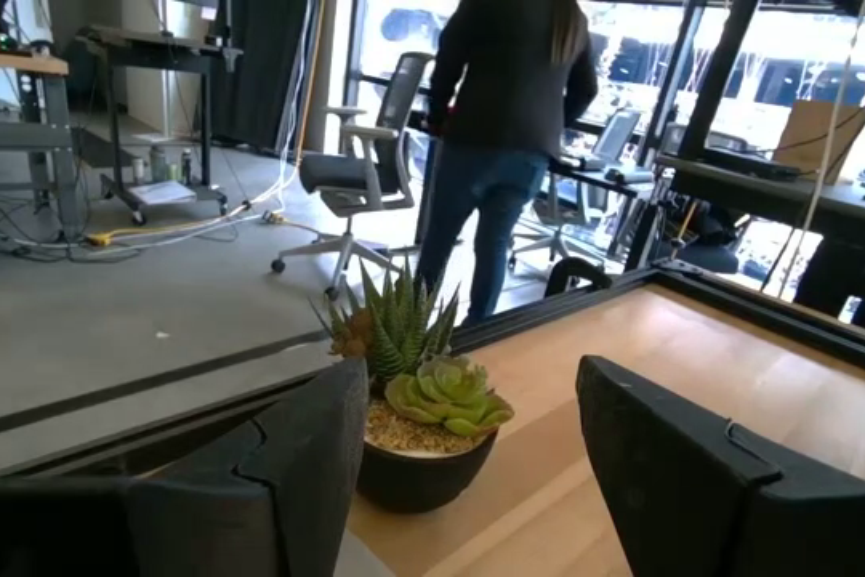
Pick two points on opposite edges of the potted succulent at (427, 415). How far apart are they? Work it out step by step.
Real size ≈ 14.0 cm
Edges: (397, 280), (447, 502)
Size in the image = √((447 − 397)² + (502 − 280)²) = 228 px
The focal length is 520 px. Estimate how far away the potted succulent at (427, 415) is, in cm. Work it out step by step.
Depth = focal length × real size / size in the image = 520 × 14.0 / 228 = 31.9 cm
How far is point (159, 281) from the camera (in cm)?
241.2
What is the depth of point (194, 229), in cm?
303.7
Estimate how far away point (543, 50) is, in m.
1.388
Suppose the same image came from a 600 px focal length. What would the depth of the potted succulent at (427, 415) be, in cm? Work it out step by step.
Depth = focal length × real size / size in the image = 600 × 14.0 / 228 = 36.8 cm
